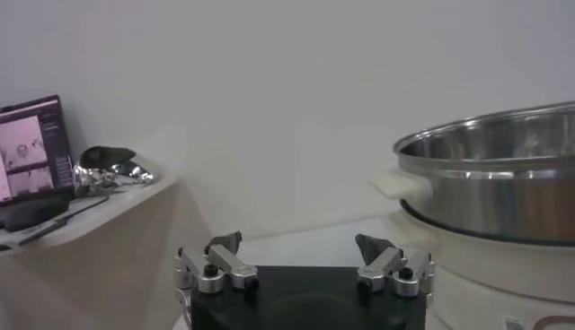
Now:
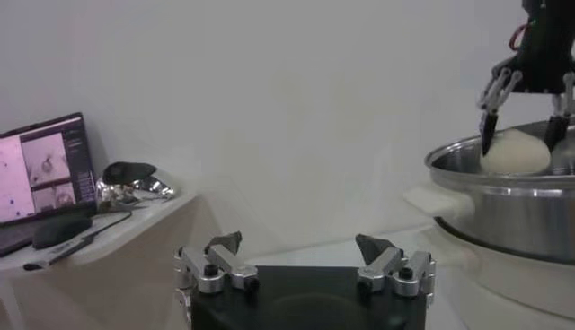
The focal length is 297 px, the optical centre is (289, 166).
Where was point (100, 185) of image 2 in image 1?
[77, 169]
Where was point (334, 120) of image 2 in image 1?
[314, 108]
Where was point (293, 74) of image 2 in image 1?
[273, 61]
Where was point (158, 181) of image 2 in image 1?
[138, 166]
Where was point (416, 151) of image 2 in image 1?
[393, 140]
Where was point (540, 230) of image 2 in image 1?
[489, 211]
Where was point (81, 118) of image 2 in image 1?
[58, 101]
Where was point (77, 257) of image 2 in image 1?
[49, 239]
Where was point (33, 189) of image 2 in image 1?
[9, 173]
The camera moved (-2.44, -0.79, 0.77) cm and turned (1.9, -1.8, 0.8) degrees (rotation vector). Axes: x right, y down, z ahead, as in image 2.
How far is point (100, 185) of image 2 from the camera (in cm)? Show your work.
Same point in image 1: (77, 169)
Lens distortion: small
With the camera's turn undone = (77, 169) rotated by (-1.9, 1.8, -0.8) degrees = (91, 182)
Disparity in x = 91 - 100 = -9 px, too small to triangulate
Depth by eye ≈ 65.9 cm
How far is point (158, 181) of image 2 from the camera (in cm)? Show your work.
Same point in image 1: (138, 166)
Lens distortion: small
With the camera's turn undone = (138, 166) rotated by (-1.9, 1.8, -0.8) degrees = (150, 178)
Disparity in x = 150 - 158 = -8 px, too small to triangulate
Depth by eye ≈ 65.9 cm
